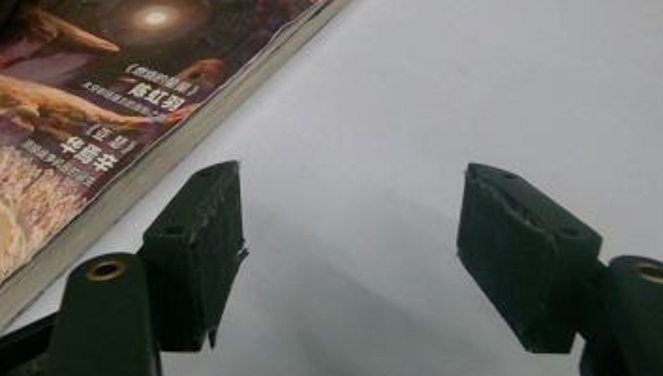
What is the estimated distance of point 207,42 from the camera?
0.174m

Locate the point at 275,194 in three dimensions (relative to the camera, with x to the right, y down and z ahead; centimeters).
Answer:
(-2.0, 0.2, 14.3)

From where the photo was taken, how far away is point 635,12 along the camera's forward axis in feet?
0.774

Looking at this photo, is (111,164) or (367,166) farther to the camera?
(367,166)

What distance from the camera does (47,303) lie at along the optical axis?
0.373 ft

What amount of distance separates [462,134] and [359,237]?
66 mm

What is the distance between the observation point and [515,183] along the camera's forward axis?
0.088 m

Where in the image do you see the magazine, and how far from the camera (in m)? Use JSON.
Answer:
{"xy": [91, 94], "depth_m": 0.154}

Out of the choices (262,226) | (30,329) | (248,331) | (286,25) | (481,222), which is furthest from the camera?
(286,25)

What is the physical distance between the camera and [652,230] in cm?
14.7

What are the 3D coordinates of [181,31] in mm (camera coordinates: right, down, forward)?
(-68, -71, 180)

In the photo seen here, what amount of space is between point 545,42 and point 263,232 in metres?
0.177

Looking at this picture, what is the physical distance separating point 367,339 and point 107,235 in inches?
3.42

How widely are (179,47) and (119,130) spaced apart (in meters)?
0.051

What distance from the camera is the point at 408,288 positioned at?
0.414 ft

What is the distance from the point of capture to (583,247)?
0.069 metres

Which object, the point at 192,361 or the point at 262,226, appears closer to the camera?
the point at 192,361

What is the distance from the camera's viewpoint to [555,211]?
77mm
